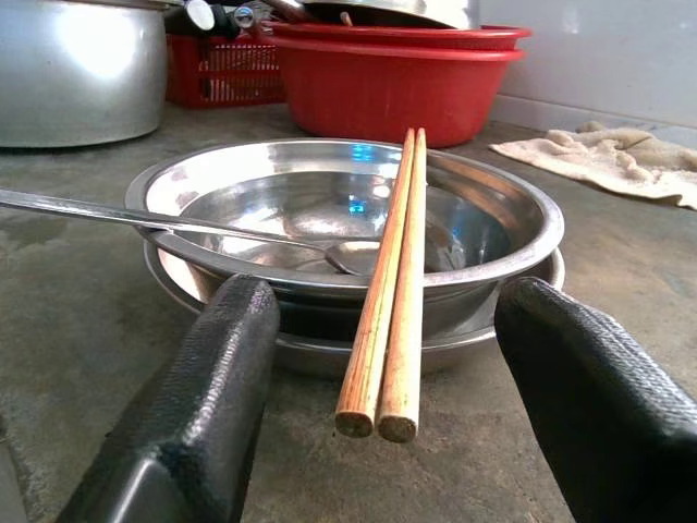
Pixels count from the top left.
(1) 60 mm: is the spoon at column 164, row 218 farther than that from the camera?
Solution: yes
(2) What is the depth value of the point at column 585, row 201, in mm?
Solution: 342 mm
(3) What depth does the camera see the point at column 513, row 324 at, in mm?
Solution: 92 mm
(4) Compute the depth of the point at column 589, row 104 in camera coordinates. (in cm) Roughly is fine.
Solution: 51 cm
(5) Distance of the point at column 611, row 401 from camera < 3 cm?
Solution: no
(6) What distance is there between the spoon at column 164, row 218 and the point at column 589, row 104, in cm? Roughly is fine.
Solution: 53 cm
